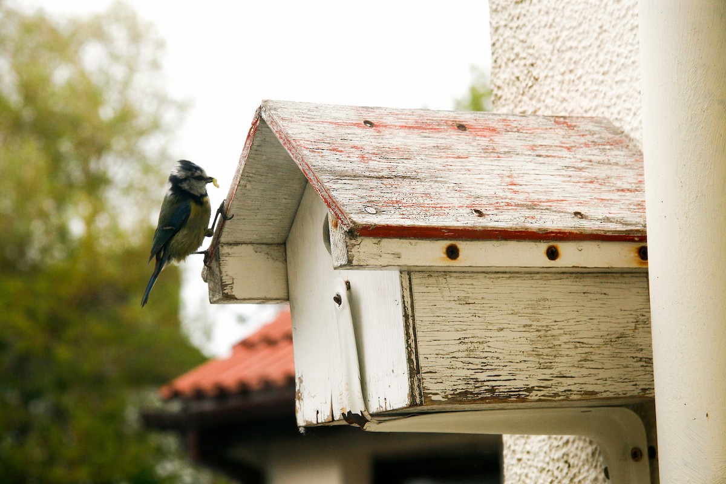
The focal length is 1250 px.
From where this photo was taken, how far away is the wooden birdhouse?

Approximately 90.3 cm

How wide is the wooden birdhouse, so I know how far to open the claw?

Approximately 23.5 cm

how long is the thing, the wooden birdhouse

Approximately 33.6 cm

